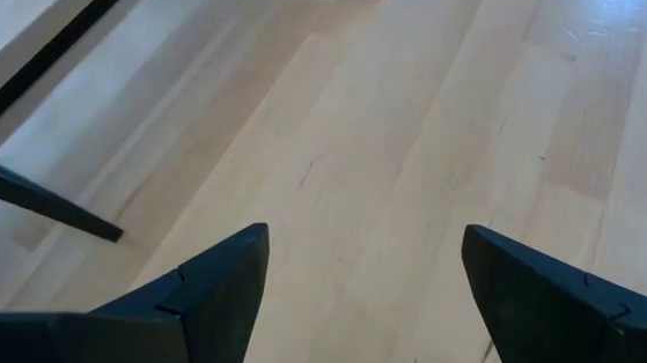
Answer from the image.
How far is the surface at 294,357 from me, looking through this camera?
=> approximately 24.1 cm
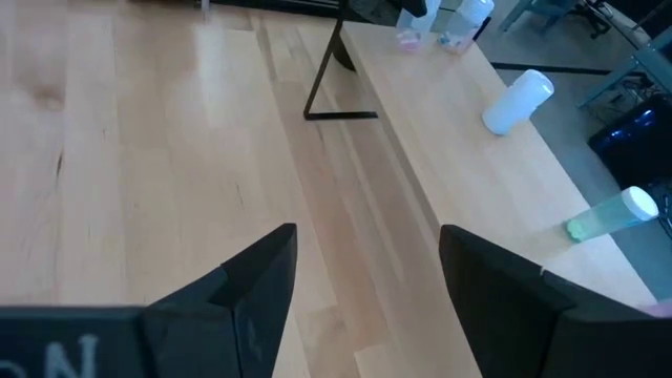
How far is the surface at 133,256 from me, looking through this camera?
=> approximately 30.9 cm
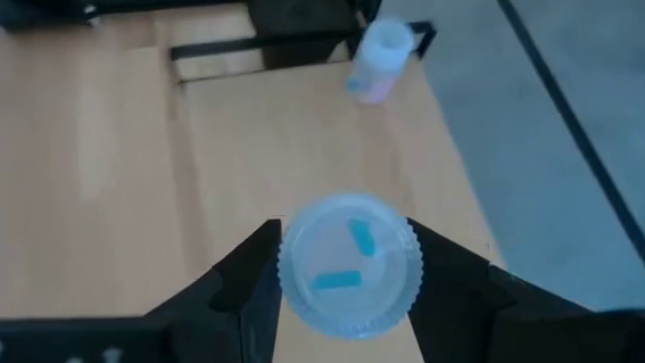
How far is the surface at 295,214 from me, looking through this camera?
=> approximately 24.9 cm
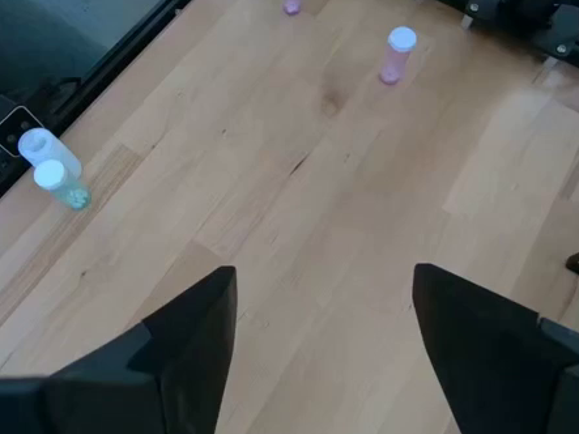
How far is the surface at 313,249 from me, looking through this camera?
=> approximately 41.2 cm
